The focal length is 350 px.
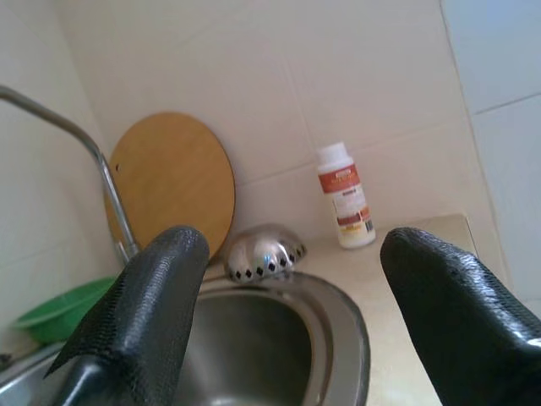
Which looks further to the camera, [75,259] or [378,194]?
[75,259]

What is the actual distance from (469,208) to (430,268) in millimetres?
425

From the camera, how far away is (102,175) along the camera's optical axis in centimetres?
56.7

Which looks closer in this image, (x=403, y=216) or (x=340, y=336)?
(x=340, y=336)

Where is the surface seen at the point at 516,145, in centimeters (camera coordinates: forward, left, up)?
(40.5, -28.6, 6.8)

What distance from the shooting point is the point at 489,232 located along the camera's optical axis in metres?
0.44

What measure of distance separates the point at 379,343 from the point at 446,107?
317mm

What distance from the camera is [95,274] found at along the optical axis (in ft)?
1.97

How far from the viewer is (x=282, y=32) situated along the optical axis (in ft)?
1.62

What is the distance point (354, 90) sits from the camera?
1.542ft

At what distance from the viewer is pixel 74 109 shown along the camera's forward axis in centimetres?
65.9

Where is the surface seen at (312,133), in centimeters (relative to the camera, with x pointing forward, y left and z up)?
(50.9, -5.7, 10.2)

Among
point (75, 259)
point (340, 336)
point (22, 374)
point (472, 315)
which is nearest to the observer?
point (472, 315)

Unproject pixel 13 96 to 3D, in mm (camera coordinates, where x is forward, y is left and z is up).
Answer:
(428, 325, 132)

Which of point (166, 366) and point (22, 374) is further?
point (22, 374)

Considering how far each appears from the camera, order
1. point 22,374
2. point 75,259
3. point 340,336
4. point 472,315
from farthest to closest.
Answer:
point 75,259 > point 22,374 > point 340,336 > point 472,315

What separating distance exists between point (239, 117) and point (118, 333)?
0.52 meters

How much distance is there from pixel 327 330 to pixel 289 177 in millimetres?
292

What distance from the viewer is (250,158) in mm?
560

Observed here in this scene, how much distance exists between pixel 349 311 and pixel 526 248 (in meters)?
0.28

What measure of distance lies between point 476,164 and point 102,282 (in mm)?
570

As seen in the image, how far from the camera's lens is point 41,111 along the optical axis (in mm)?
477

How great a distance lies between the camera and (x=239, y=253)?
482 mm
